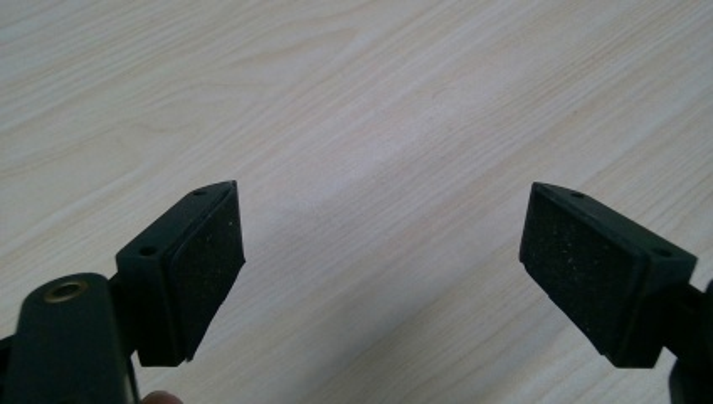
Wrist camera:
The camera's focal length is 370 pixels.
- Estimate the distance between the camera and point (138, 308). Use m.
- approx. 0.072 meters
- What's the range from the camera to point (614, 236) in m?
- approx. 0.073 meters
- Which of point (36, 248) or point (644, 349) is the shorter distance from the camera?
- point (644, 349)
